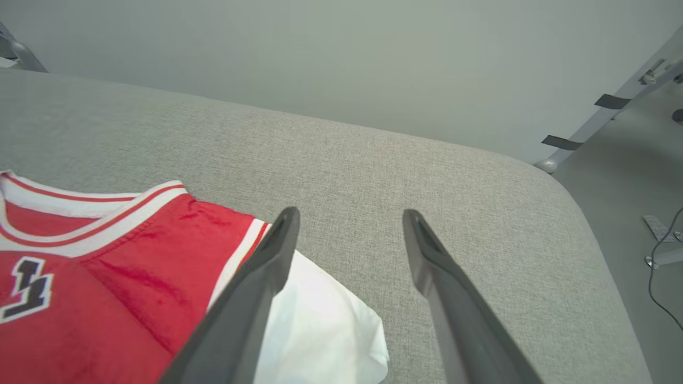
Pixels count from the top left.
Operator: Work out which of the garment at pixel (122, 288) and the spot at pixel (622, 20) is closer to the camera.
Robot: That would be the garment at pixel (122, 288).
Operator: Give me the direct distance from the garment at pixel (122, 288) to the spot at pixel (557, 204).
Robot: Somewhere around 0.401 m.
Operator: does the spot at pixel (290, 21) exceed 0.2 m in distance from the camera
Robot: Yes.
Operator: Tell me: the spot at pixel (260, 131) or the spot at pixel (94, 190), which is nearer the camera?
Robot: The spot at pixel (94, 190) sits closer.
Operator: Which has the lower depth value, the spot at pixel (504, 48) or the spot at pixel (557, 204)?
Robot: The closer one is the spot at pixel (557, 204).
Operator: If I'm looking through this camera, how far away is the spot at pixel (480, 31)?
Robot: 0.343 m, roughly.
